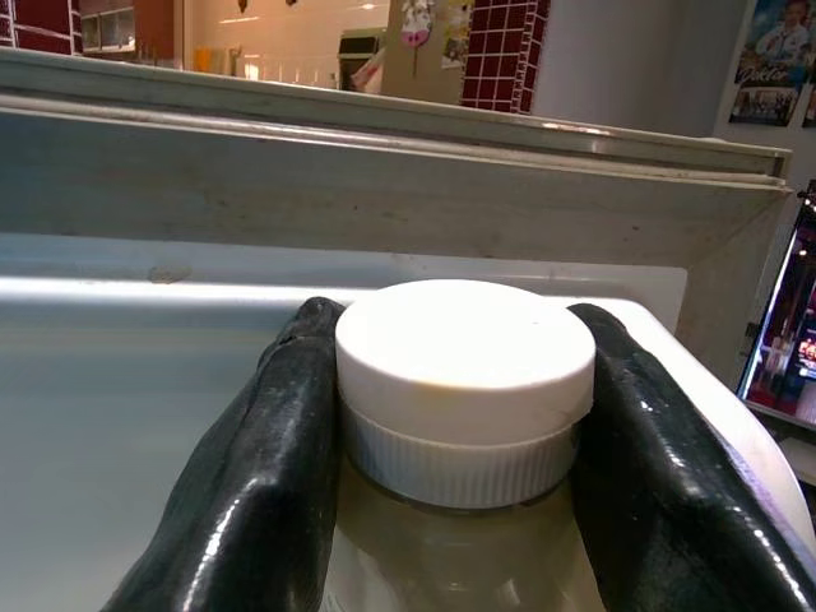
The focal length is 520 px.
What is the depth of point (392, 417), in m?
0.06
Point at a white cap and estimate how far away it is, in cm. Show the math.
Position in the image: (466, 375)
Opposite edges: (341, 394), (592, 394)
Size in the image = 592 − 341 = 251 px
Actual size ≈ 3.3 cm
Depth = focal length × actual size ÷ size in the image = 520 × 3.3 ÷ 251 = 6.8 cm
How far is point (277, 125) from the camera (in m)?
0.13
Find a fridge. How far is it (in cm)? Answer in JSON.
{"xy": [180, 207], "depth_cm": 12.3}
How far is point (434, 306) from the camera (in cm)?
8.4
